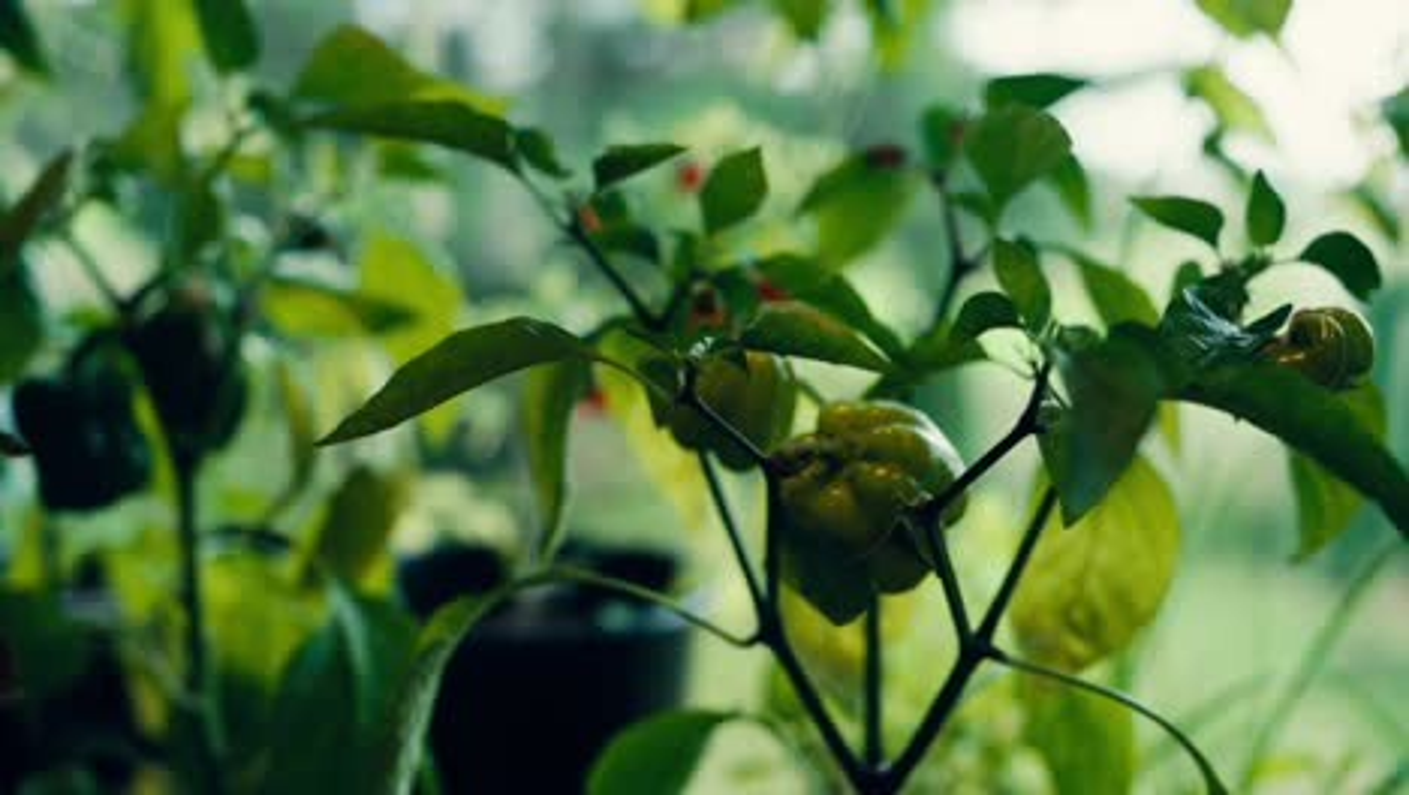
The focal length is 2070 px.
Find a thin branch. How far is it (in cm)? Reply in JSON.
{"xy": [651, 600], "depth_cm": 54.3}
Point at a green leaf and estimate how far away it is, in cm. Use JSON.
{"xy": [459, 371], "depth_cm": 44.3}
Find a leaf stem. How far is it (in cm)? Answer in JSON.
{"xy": [733, 531], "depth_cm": 50.9}
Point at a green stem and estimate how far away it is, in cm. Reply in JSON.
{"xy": [874, 688], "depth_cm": 53.7}
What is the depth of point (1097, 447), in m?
0.381
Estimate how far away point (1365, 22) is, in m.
0.666
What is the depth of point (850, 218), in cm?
63.0
